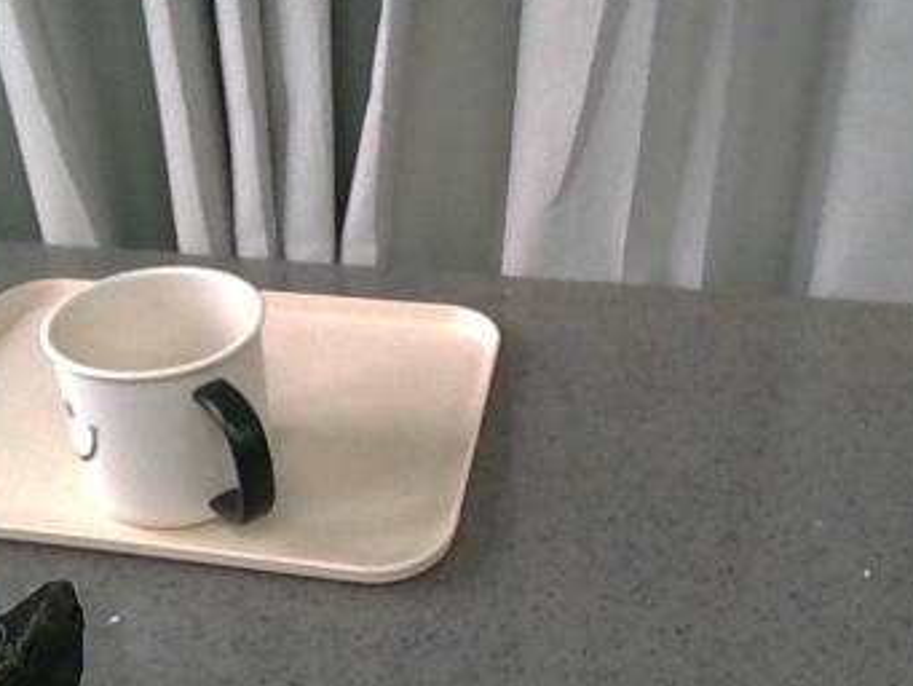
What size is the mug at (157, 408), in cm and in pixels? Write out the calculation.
True span ~ 12.3 cm
Edge pixels: (149, 270), (165, 527)
Span in the image = sqrt((165 - 149)**2 + (527 - 270)**2) = 257 px
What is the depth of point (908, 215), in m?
0.604
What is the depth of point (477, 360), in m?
0.595
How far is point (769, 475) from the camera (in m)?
0.502
